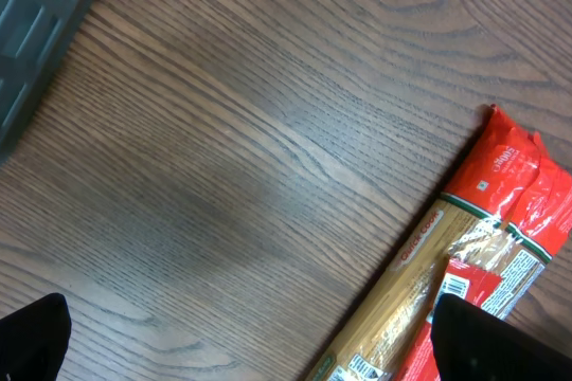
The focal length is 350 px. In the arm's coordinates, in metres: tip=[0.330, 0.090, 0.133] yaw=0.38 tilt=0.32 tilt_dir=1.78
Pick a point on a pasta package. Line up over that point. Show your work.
Pasta package: at (504, 213)
Where the gripper would land: (233, 212)
Offset right in the image: about 0.166 m
Offset up in the image: about 0.005 m
Image right, in the arm's axes = (cos(yaw), sin(yaw)) = (cos(0.38), sin(0.38)) = (0.929, 0.371)
Image up, in the arm's axes = (-sin(yaw), cos(yaw)) = (-0.371, 0.929)
Move = offset right * image right + offset up * image up = 0.166 * (0.929, 0.371) + 0.005 * (-0.371, 0.929) = (0.152, 0.066) m
New position = tip + move = (0.330, 0.090) + (0.152, 0.066) = (0.482, 0.156) m
Length of the move = sqrt(0.152^2 + 0.066^2) = 0.166 m
Already lined up (within 0.02 m)? 0.166 >= 0.02, so no
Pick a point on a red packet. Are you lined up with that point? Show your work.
Red packet: at (469, 282)
Where the gripper would land: (233, 212)
Offset right in the image: about 0.142 m
Offset up in the image: about -0.035 m
Image right, in the arm's axes = (cos(yaw), sin(yaw)) = (cos(0.38), sin(0.38)) = (0.929, 0.371)
Image up, in the arm's axes = (-sin(yaw), cos(yaw)) = (-0.371, 0.929)
Move = offset right * image right + offset up * image up = 0.142 * (0.929, 0.371) + (-0.035) * (-0.371, 0.929) = (0.145, 0.020) m
New position = tip + move = (0.330, 0.090) + (0.145, 0.020) = (0.475, 0.110) m
Length of the move = sqrt(0.145^2 + 0.020^2) = 0.146 m
Lined up (within 0.02 m)? 0.146 >= 0.02, so no
